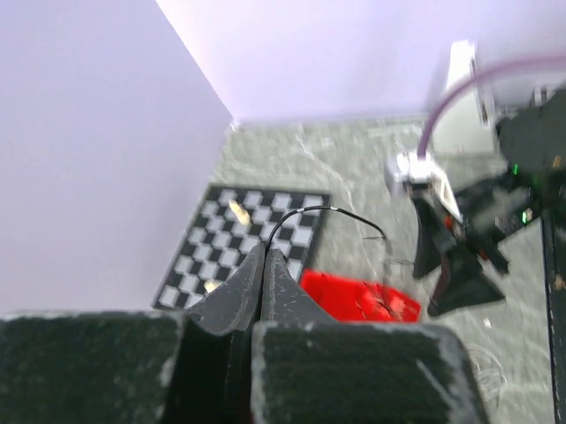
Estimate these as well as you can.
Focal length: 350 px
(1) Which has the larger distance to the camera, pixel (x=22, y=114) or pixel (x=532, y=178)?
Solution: pixel (x=22, y=114)
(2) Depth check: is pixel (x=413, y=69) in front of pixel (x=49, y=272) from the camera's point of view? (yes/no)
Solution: no
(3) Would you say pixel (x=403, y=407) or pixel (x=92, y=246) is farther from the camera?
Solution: pixel (x=92, y=246)
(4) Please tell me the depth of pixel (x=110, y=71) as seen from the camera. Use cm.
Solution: 63.8
